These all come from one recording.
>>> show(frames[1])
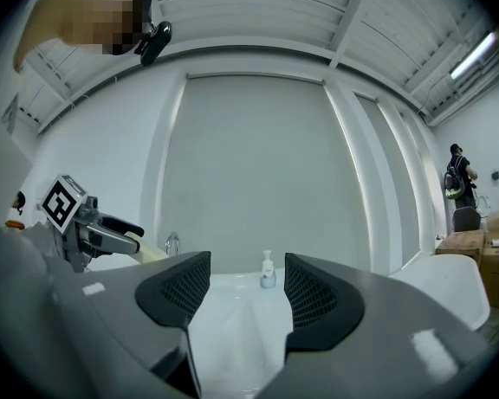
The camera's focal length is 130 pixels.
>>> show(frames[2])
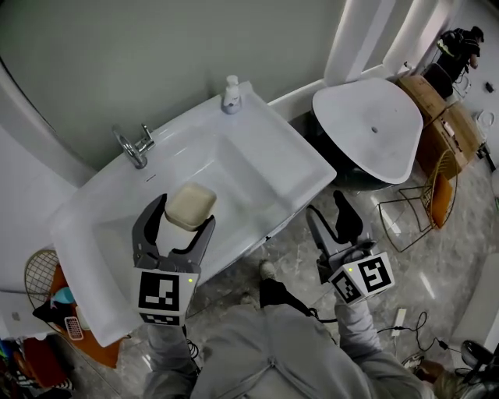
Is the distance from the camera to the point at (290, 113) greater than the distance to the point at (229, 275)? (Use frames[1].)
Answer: yes
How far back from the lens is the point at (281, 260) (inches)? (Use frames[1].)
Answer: 29.0 inches
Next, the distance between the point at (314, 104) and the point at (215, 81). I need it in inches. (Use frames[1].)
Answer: 40.4 inches
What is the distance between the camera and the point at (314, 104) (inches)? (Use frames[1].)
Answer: 40.6 inches
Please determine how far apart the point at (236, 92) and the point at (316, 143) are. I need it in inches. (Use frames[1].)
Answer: 33.6 inches
